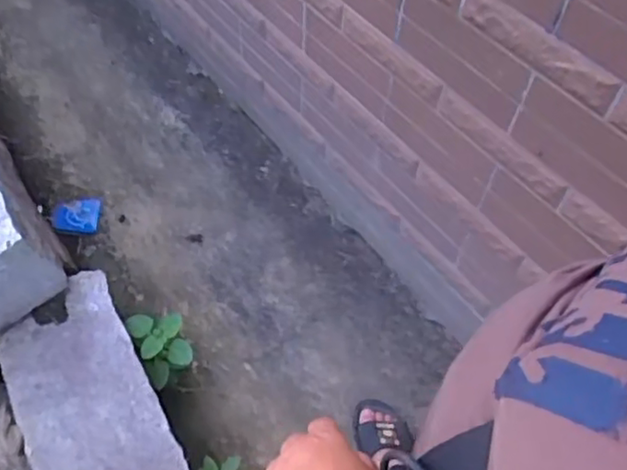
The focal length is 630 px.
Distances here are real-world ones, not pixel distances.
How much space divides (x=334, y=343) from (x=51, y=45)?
1.11 m

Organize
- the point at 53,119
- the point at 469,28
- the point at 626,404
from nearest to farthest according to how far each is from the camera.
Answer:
the point at 626,404 < the point at 469,28 < the point at 53,119

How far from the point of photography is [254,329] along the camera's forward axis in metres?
1.34

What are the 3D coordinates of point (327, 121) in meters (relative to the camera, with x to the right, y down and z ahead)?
(0.028, -0.233, 1.273)

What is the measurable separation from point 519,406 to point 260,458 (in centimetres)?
105.4

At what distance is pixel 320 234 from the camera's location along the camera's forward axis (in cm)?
146.6

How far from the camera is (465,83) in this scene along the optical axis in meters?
0.90

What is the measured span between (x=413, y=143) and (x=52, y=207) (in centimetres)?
85.2

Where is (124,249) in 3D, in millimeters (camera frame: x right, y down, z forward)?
(-415, 28, 1403)

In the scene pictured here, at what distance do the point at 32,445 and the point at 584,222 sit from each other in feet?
2.83

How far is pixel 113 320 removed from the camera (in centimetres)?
111.8

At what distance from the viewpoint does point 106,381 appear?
105.9 cm

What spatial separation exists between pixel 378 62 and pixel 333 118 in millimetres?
245

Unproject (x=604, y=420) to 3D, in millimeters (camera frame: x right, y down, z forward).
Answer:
(91, 57, 209)

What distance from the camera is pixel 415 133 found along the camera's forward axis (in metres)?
1.05

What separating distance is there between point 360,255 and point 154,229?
46.9 cm

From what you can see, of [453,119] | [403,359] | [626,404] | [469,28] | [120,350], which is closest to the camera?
[626,404]

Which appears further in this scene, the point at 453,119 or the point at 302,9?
the point at 302,9

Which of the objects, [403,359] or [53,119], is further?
[53,119]

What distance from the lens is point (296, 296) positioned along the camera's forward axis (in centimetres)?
137.1

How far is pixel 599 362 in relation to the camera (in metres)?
0.23

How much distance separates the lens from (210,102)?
1.59 m

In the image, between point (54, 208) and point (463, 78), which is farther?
point (54, 208)
